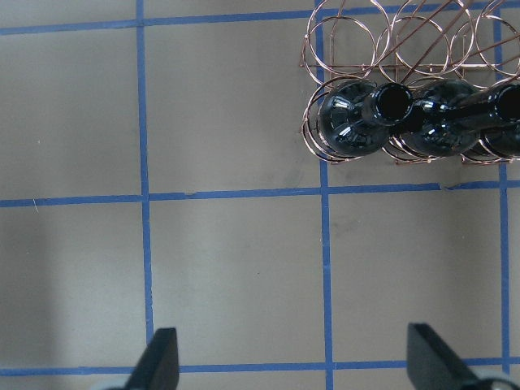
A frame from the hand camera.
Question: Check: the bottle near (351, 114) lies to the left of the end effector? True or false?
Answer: False

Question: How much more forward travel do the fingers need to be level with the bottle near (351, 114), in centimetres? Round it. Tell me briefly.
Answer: 18 centimeters ahead.

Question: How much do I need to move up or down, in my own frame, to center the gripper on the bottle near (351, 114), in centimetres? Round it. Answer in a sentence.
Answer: Move 11 centimeters up.

